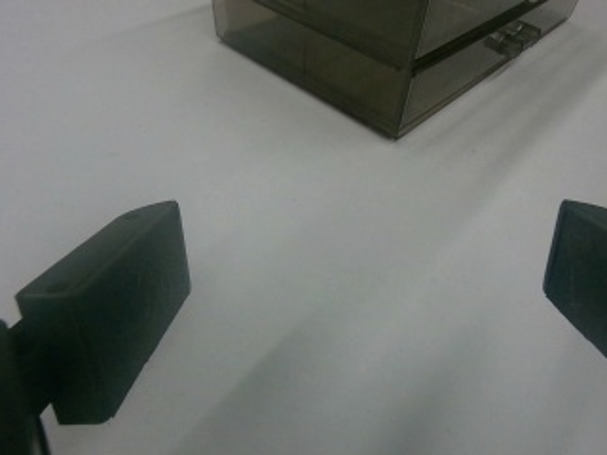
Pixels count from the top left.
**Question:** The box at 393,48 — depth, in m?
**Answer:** Close to 0.164 metres.

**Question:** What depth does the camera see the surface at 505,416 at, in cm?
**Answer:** 11.2 centimetres, roughly.

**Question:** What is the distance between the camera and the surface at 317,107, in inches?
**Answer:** About 8.3 inches from the camera.

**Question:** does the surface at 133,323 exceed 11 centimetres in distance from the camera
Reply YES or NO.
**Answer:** NO

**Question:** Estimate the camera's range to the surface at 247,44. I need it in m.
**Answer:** Looks like 0.233 metres.

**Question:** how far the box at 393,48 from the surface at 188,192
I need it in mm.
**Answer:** Straight line: 101 millimetres.

